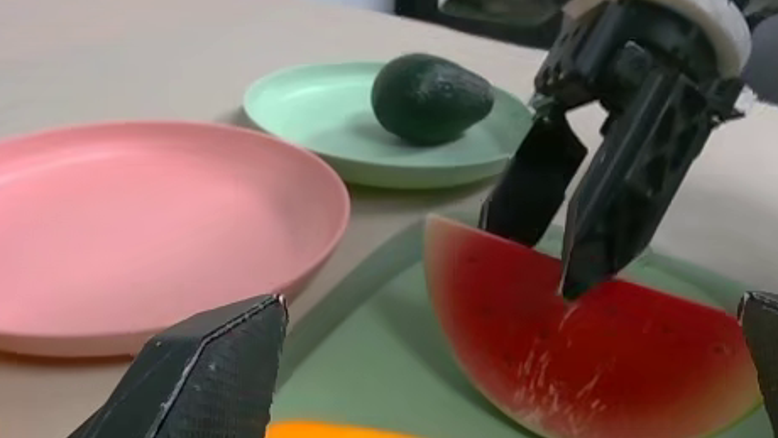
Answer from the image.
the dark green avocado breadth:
0.06 meters
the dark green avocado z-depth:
0.39 meters
